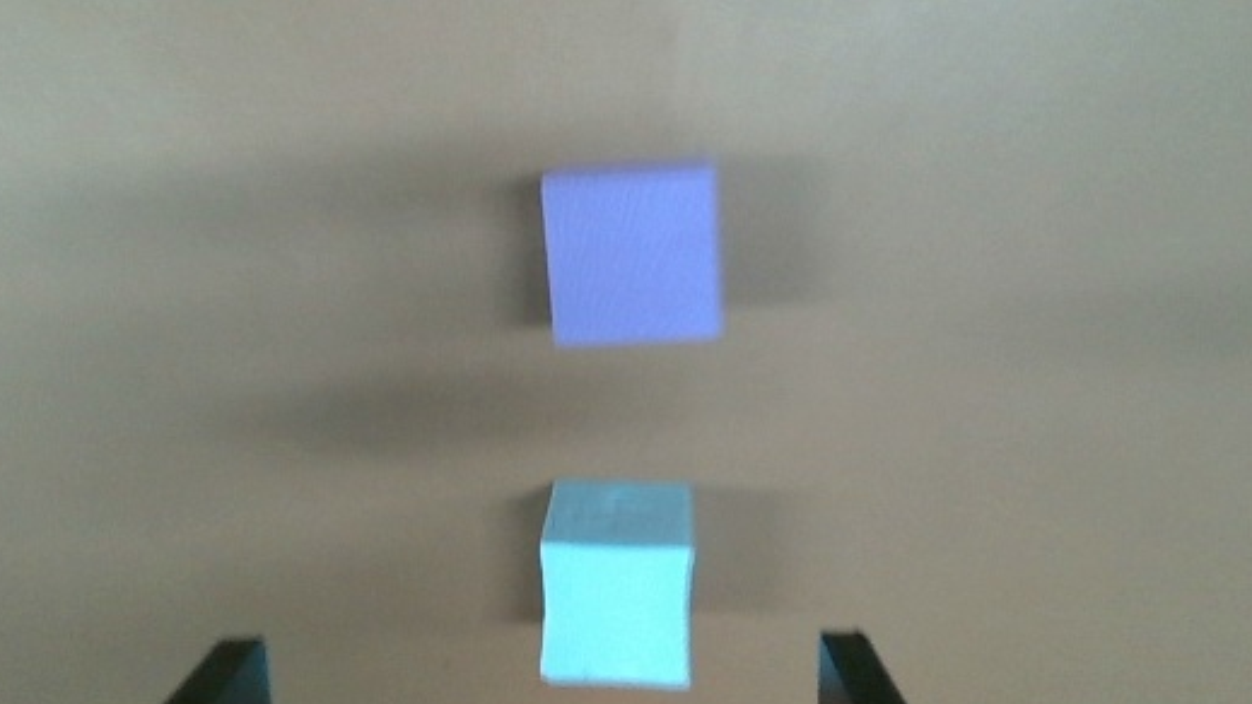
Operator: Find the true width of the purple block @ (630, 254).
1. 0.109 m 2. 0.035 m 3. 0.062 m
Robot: 3
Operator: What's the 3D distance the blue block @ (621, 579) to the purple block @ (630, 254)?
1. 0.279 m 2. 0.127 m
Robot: 2
